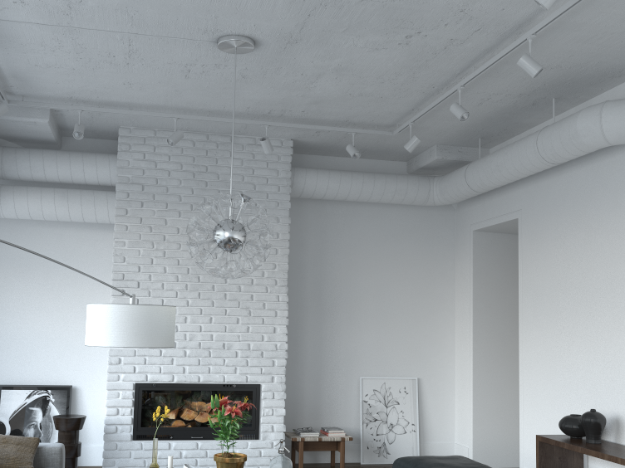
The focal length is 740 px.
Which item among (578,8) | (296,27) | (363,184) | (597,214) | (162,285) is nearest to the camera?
(578,8)

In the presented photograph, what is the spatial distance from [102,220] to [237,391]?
6.73ft

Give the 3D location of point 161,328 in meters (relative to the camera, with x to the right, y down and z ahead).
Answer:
(-0.72, 0.45, 3.47)

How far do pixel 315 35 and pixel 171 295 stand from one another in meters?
3.07

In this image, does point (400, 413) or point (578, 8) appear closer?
point (578, 8)

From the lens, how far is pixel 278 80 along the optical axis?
5.55 metres

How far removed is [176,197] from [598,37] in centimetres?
388

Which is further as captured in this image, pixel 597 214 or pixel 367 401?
pixel 367 401

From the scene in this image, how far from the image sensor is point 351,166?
7987 millimetres

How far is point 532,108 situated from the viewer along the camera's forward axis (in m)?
6.15

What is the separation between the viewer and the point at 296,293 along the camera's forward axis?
25.2 feet

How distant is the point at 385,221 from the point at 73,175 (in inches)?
128

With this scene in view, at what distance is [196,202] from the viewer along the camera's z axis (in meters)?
6.95

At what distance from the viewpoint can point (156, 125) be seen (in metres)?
6.86

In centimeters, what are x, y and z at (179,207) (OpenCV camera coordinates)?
(-125, -25, 690)

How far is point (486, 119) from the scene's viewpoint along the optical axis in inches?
255

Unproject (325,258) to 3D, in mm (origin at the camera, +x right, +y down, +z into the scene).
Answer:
(135, 260, 7795)

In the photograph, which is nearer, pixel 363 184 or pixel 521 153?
pixel 521 153

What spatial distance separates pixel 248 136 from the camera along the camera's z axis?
7.16 meters

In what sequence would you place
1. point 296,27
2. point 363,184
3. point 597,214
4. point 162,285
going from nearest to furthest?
point 296,27 < point 597,214 < point 162,285 < point 363,184

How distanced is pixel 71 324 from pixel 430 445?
392cm

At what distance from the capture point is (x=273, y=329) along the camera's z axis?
6.97 m

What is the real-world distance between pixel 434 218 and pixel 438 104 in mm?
2488
